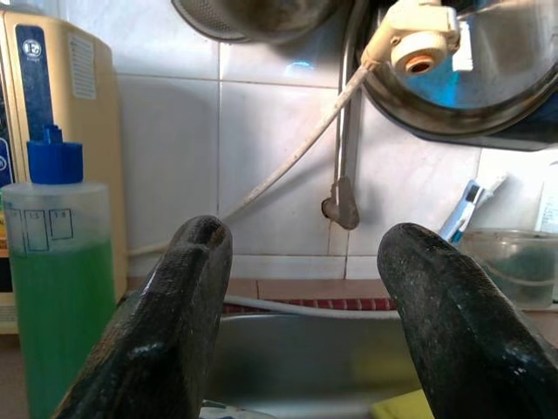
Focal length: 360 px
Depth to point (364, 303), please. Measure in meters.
The depth is 0.465 meters.
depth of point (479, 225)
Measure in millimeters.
Its depth is about 547 millimeters.
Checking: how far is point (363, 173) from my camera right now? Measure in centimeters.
50.5 centimeters, roughly.
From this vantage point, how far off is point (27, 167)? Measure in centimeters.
I'd estimate 28.0 centimeters.
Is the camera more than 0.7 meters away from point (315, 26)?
no
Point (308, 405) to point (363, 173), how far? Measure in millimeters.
Roughly 323 millimeters in a straight line.
